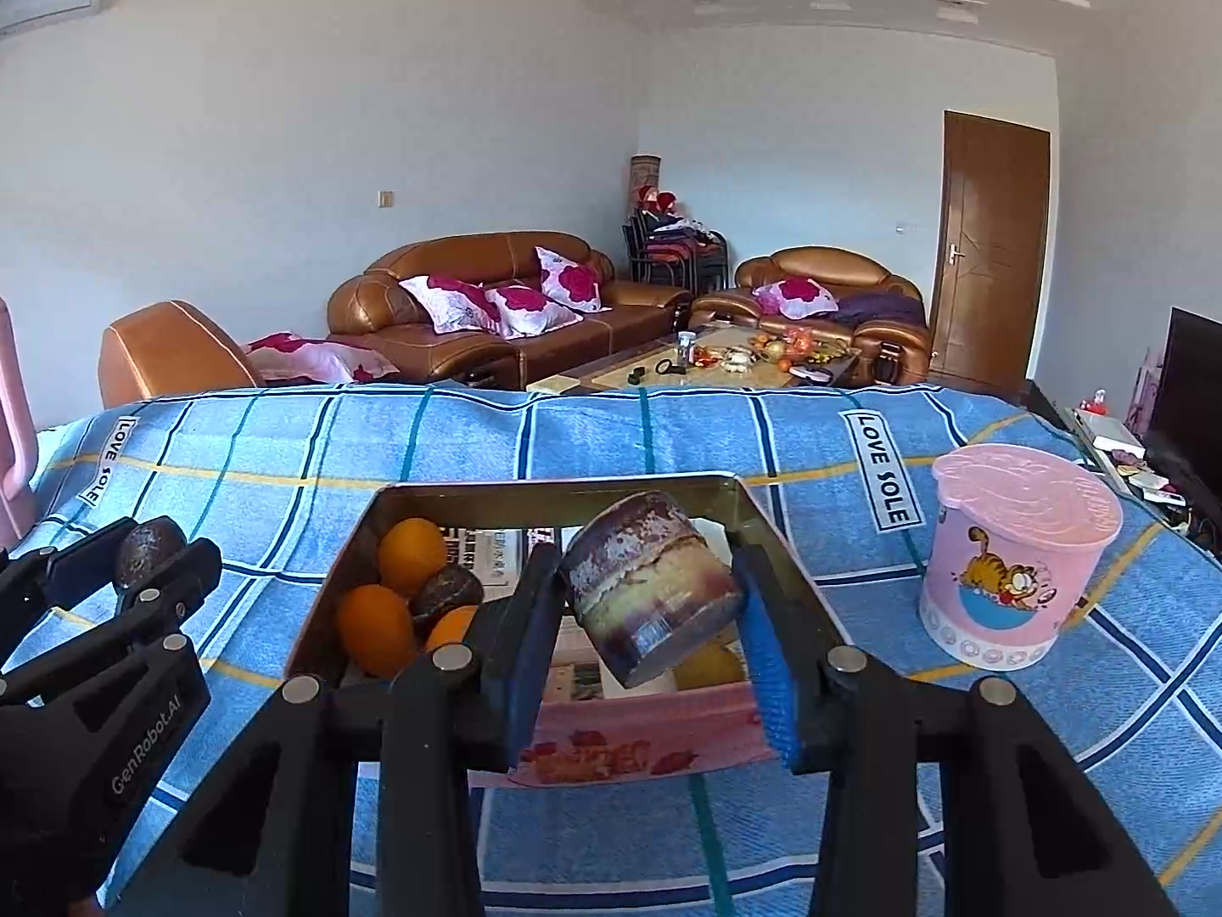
Relative to the box near column 553, row 493, is the cartoon cat on the left or the right in the image?
Answer: Right.
Is the stubby purple-brown cut chunk wider than what fits between fingers that open to 0.01m? (yes/no)
Answer: Yes.
Taking the stubby purple-brown cut chunk as the reference, is the cartoon cat farther or closer from the camera's point of view?
Answer: Farther.
Depth from the camera, the box near column 553, row 493 as reference: is the stubby purple-brown cut chunk closer or farther?
Answer: Closer.
What horizontal direction, left or right, takes the stubby purple-brown cut chunk to the cartoon cat in this picture?
Answer: Right.
